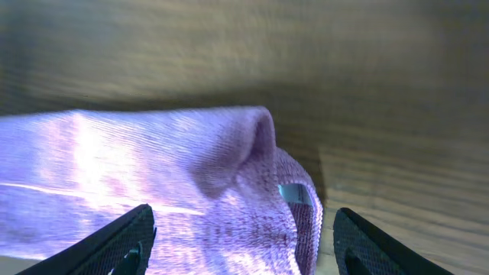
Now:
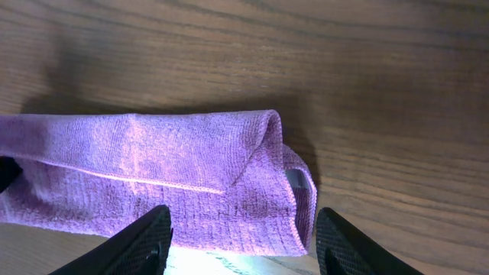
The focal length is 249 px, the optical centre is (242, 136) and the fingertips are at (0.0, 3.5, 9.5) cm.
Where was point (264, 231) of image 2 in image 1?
[255, 266]
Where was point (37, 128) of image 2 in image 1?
out of view
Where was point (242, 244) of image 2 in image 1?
out of view
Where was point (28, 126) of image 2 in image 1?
out of view
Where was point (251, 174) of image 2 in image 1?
[236, 190]
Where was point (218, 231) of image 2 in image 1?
[195, 260]
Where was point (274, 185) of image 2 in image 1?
[267, 207]
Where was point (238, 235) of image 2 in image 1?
[221, 268]
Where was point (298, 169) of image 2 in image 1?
[299, 183]
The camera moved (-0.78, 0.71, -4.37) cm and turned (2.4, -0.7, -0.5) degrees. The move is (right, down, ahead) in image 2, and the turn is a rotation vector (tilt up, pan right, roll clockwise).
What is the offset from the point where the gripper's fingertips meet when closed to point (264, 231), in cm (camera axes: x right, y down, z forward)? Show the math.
Same point in image 1: (255, 266)
Lens distortion: small
Without the rotation = (255, 266) rotated by (-2.4, 0.7, 0.5) degrees = (257, 280)
Parallax in y = 280 - 231 = 49 px
Pixels from centre = 280 - 136 = 144 px
Depth = (focal length * move down - pixels from centre * move ahead) / parallax = (249 * 0.71 - 144 * (-4.37)) / 49 = (176.79 - (-629.28)) / 49 = 806.07 / 49 = 16.5 cm
Right of the camera = (x - centre x) * depth / focal length = (264 - 242) * 16.5 / 249 = 1.5 cm
Down from the camera = (y - centre y) * depth / focal length = (231 - 136) * 16.5 / 249 = 6.3 cm
Offset = (right, down, depth) - fingertips = (1.5, 6.3, 16.5) - (0.0, 3.5, 9.5) = (1.5, 2.8, 7.0) cm
If I closed now, would that point be between the fingertips? no
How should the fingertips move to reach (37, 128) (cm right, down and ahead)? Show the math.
Same point in image 1: out of view, so can't triangulate
Depth by eye: about 22.1 cm
Right of the camera: about -18.4 cm
Down from the camera: about -0.7 cm
Offset = (right, down, depth) - fingertips = (-18.4, -0.7, 22.1) - (0.0, 3.5, 9.5) = (-18.4, -4.2, 12.6) cm
If I closed now, would that point be between the fingertips? no
